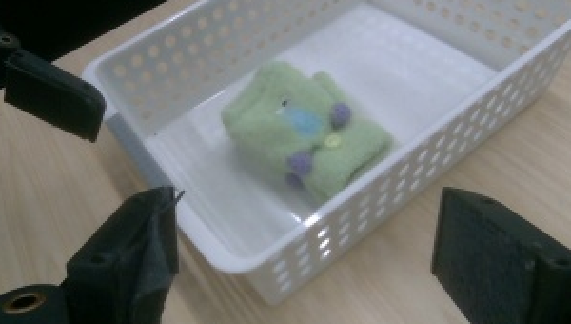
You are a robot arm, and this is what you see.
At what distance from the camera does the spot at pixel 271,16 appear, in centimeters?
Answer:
36.8 centimeters
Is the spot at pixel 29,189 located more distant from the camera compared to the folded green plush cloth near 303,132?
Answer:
yes
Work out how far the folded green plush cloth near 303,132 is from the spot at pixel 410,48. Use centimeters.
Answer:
15.9 centimeters
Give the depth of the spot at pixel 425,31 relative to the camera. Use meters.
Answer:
0.384 meters
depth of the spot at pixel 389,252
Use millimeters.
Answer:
264 millimeters
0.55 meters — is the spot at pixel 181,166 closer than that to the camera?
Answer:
yes
